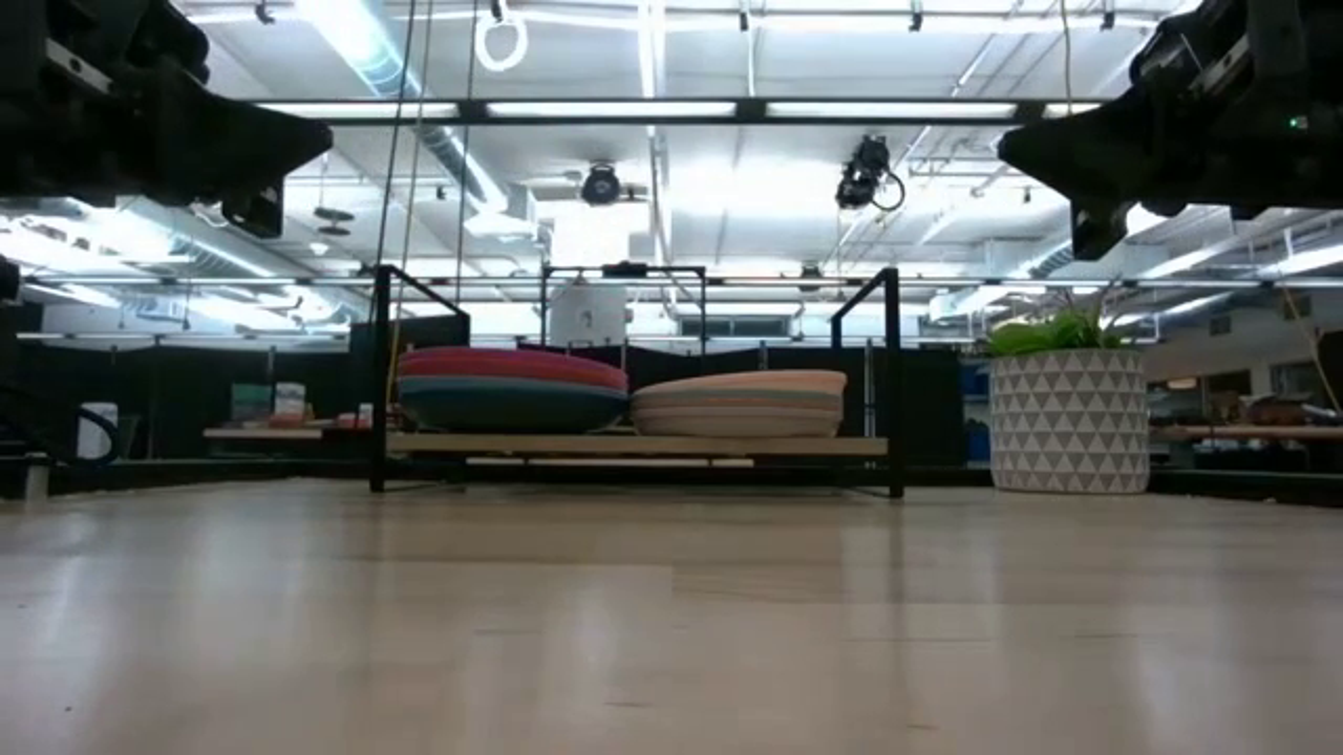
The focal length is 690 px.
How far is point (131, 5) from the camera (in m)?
0.365
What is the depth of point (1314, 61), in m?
0.375
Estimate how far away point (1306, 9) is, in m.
0.383
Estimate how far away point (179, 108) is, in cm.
35.6
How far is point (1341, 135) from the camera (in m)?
0.352
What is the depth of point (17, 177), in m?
0.365
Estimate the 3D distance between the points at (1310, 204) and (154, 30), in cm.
64.4
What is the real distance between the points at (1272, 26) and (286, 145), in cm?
48.0
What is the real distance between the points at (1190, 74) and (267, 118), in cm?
51.2
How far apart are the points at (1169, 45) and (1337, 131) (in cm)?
9.6
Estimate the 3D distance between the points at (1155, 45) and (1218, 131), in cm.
11.9
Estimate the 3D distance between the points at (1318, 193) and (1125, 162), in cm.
10.6
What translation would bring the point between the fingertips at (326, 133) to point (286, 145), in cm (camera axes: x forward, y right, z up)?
-1.2, -1.6, -1.1
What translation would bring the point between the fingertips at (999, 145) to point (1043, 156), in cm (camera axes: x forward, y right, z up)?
-1.5, 1.8, -1.1
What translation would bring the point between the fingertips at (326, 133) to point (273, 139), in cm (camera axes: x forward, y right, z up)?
-1.4, -2.1, -0.8
